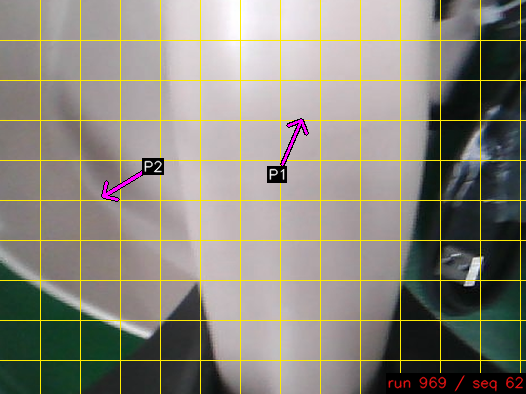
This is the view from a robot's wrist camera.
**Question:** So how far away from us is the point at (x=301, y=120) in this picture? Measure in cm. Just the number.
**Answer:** 7.0

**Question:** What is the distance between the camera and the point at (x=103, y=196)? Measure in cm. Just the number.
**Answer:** 23.4

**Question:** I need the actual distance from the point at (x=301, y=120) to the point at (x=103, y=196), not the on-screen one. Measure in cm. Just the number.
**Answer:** 17.8

